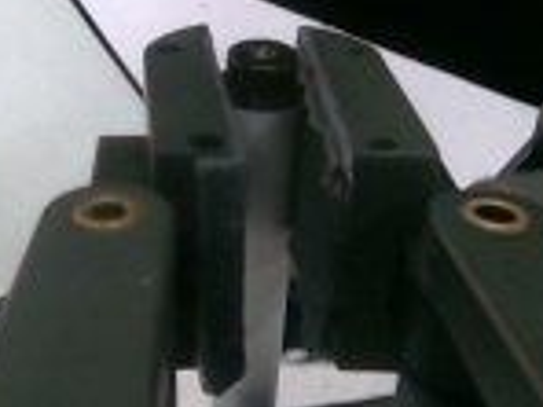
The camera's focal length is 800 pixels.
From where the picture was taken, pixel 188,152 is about 3.3 in away.
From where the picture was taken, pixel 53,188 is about 9.3 in away.
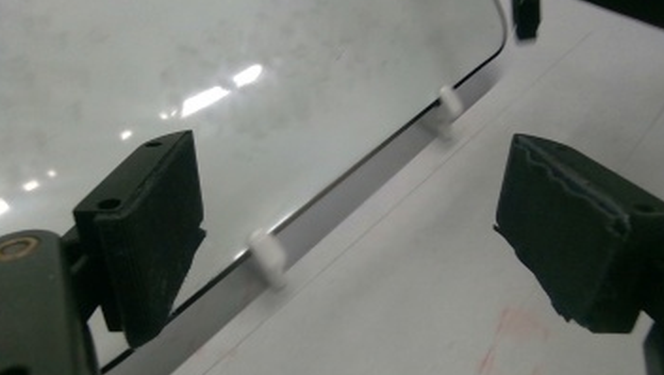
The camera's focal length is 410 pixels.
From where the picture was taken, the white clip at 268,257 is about 7.9 in away.
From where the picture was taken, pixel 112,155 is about 6.9 in away.
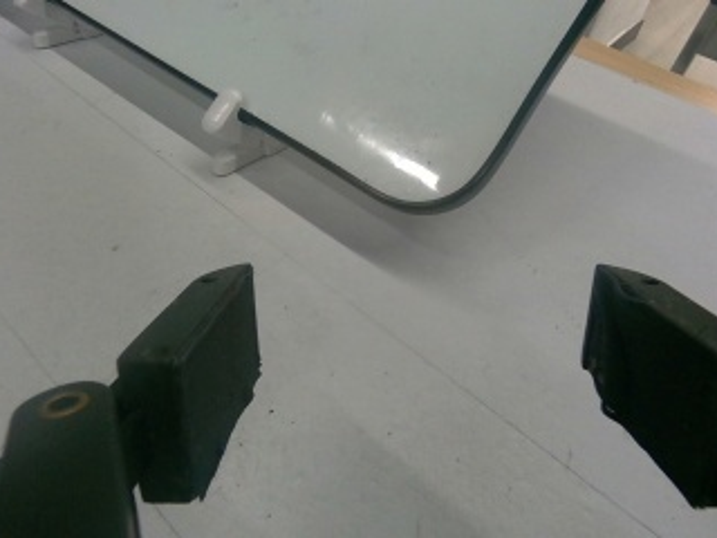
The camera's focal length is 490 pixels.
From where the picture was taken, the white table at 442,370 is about 7.0 in away.
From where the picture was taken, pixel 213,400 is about 3.1 in away.
